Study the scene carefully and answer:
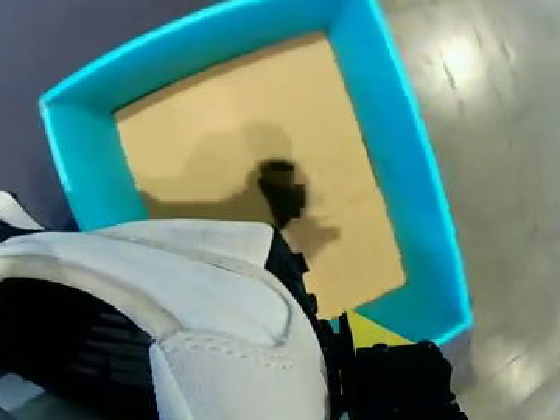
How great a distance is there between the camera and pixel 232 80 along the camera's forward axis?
0.353 meters

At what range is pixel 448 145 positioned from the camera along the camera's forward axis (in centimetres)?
125.6

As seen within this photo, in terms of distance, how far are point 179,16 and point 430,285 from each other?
446 mm

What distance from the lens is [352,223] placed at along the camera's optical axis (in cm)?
39.7

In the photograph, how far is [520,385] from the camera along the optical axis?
1636 mm

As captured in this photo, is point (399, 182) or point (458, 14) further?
point (458, 14)

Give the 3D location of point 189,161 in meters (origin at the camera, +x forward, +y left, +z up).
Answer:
(0.367, 0.106, 0.055)

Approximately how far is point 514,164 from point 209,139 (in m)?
1.553

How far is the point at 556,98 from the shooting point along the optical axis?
1.260 metres

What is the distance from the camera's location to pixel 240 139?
1.205 ft

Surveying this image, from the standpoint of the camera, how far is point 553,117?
4.193 ft

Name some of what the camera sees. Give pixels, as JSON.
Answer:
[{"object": "white shoe", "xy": [218, 355]}]

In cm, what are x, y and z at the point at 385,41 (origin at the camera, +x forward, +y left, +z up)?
(23.2, -8.3, 13.8)

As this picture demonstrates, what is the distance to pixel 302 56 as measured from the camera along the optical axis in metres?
0.355

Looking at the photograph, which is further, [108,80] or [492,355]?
[492,355]

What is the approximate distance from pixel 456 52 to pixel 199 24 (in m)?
1.380

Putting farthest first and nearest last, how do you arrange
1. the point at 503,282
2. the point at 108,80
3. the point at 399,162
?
the point at 503,282 → the point at 399,162 → the point at 108,80

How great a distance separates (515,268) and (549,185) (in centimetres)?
50.6
